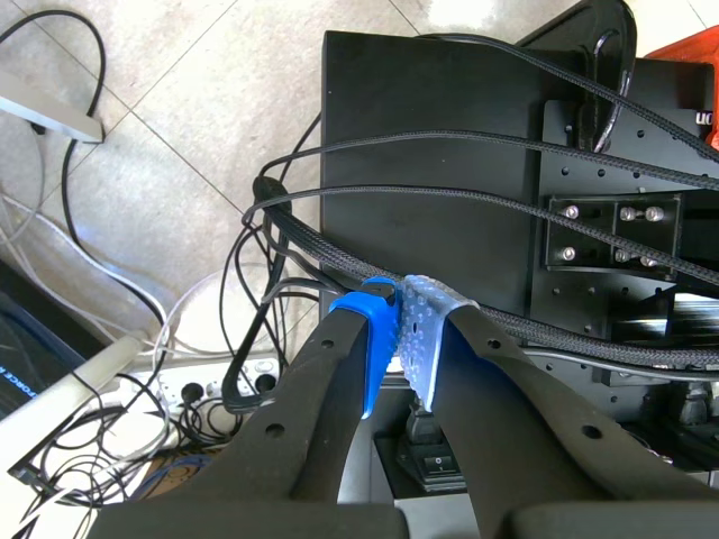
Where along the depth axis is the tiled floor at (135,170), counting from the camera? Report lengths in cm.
About 75.0 centimeters from the camera.
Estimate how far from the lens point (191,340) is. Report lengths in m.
I'd say 0.807 meters.
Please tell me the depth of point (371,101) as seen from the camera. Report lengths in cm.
Around 30.6 centimeters.
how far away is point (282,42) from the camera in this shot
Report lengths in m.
It's 0.754 meters away.
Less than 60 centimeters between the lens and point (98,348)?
no
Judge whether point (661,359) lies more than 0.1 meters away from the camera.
yes
